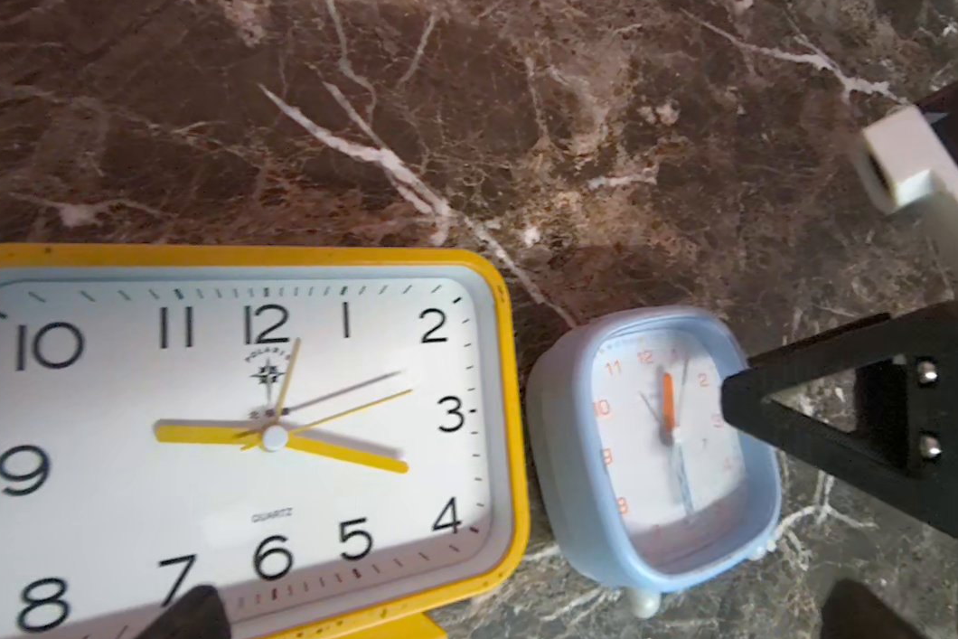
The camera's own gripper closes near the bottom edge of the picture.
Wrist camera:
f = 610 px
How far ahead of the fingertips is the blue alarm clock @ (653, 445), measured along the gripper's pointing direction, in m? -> roughly 0.109 metres
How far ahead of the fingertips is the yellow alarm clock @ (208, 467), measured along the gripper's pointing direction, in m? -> roughly 0.059 metres
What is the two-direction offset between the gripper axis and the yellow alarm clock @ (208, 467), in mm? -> left 82 millimetres, then down 28 millimetres
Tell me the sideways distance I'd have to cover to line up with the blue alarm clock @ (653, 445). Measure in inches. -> right 1.9 inches
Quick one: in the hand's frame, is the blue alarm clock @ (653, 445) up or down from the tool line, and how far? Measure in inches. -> down 2.6 inches
